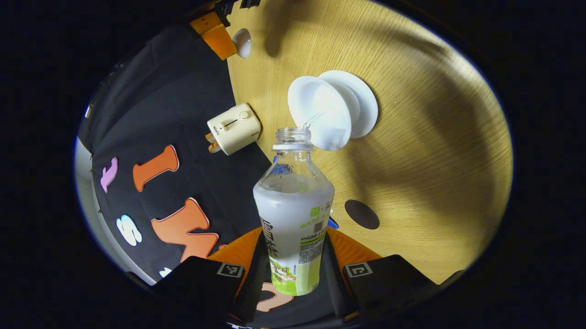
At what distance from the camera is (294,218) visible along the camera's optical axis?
86 millimetres

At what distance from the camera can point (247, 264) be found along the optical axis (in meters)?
0.072

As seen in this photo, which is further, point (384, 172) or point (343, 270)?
point (384, 172)

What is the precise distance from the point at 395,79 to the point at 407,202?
0.206m

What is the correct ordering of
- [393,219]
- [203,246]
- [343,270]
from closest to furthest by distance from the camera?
[343,270]
[393,219]
[203,246]

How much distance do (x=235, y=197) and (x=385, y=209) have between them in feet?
1.664

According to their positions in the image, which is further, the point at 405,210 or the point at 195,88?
the point at 195,88

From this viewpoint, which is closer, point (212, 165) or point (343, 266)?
point (343, 266)

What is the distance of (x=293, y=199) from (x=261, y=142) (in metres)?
0.531

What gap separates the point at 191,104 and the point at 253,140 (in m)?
0.358

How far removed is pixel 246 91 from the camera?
42.8 centimetres

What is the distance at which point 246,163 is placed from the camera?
1.954ft

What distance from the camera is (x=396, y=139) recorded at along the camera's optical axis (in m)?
0.147

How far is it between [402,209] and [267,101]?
431 mm

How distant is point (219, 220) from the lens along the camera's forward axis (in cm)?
48.4

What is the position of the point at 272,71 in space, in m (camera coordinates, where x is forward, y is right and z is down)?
(0.257, -0.046, -0.242)

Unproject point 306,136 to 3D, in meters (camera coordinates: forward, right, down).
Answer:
(0.101, 0.010, -0.025)

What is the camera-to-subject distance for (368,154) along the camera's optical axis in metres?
0.205

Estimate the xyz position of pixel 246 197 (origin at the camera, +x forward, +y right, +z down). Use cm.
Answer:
(54.8, -18.3, 13.4)

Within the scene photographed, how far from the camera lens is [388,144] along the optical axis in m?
0.163

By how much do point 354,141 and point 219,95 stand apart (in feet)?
2.111

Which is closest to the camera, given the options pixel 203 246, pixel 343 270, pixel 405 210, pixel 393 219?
pixel 343 270

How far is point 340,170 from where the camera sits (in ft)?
0.953
